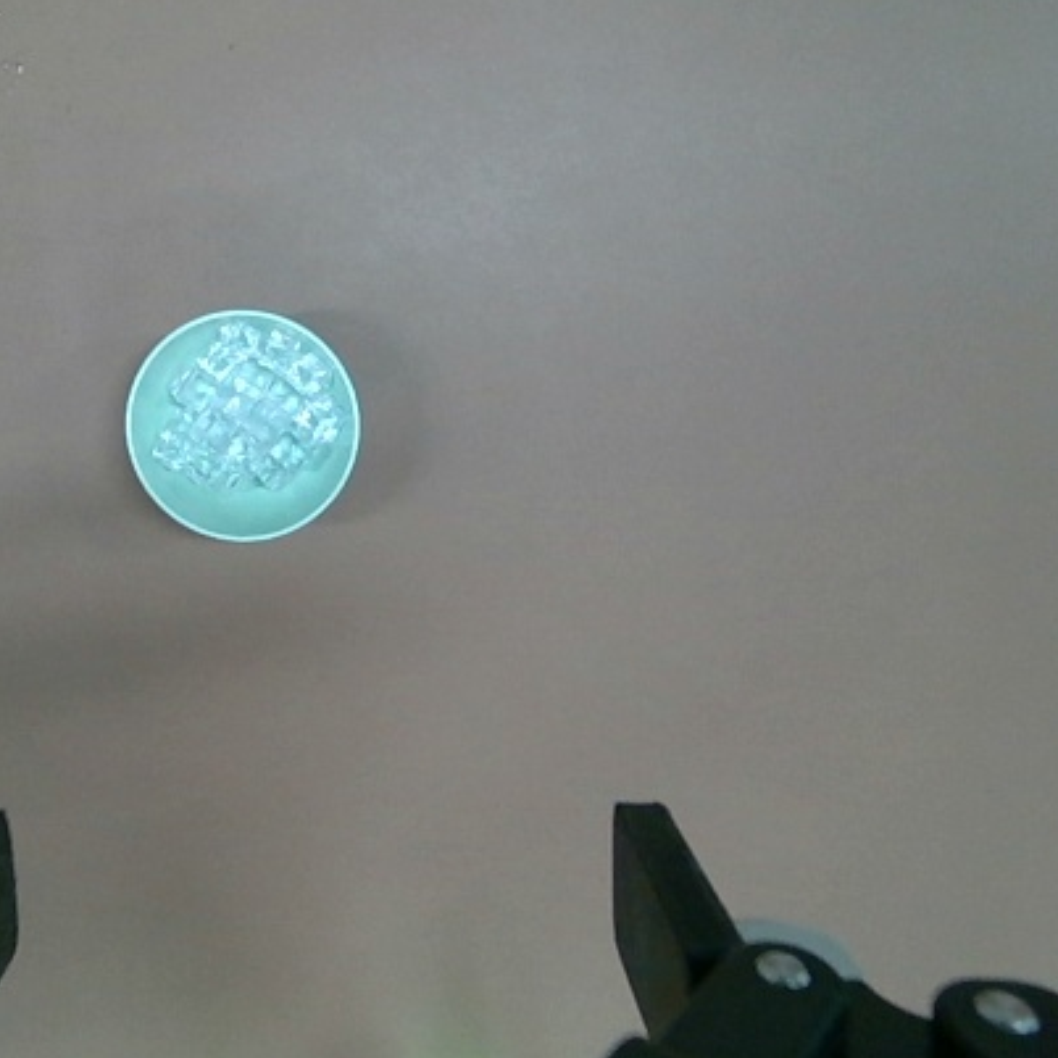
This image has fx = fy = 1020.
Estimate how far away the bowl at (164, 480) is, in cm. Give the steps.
Real size ≈ 13.8 cm
Opposite edges: (125, 426), (361, 426)
Size in the image = 361 - 125 = 236 px
Depth = focal length · real size / size in the image = 1020 · 13.8 / 236 = 59.6 cm
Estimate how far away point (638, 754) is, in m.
0.684
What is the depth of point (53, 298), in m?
0.625
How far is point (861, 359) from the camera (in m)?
0.652
